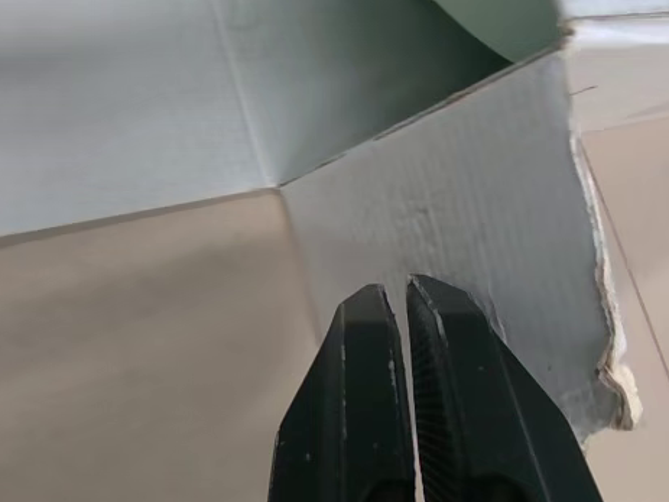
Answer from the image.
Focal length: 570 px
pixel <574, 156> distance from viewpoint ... 8 cm
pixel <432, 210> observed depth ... 10 cm
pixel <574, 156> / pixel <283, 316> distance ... 8 cm
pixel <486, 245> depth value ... 9 cm
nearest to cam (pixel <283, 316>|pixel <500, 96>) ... Pixel <500, 96>
